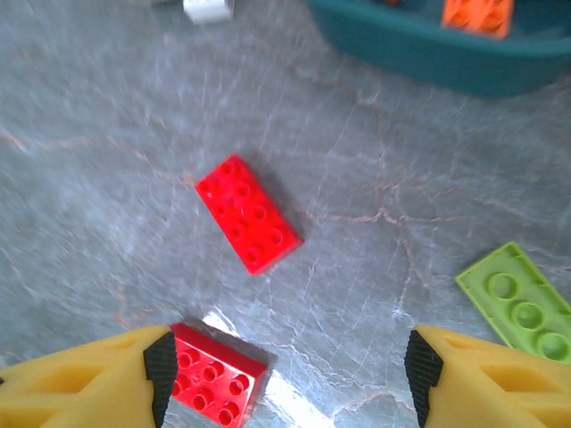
Left or right: which way does the small green lego at (526, 311) travel to reach the red studded plastic lego brick at (260, 235) in this shot?
left
Does the red studded plastic lego brick at (260, 235) span more than 7 cm in width? True or false?
False.
in the picture, is the small green lego at (526, 311) down or up relative to the red studded plastic lego brick at (260, 235)?
down
